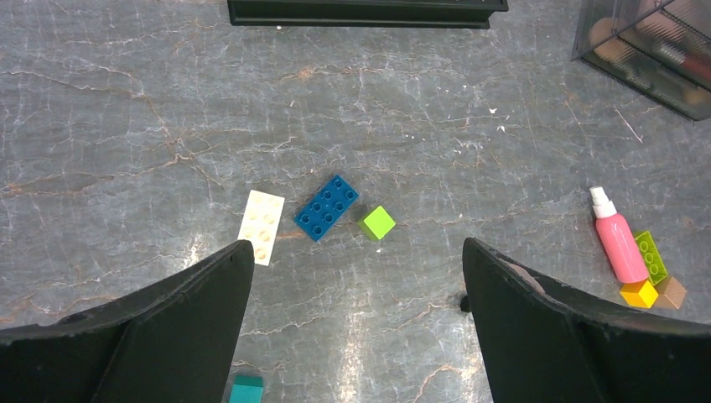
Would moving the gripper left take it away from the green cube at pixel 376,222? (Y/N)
Y
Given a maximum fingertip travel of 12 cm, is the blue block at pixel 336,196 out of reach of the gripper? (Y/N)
Y
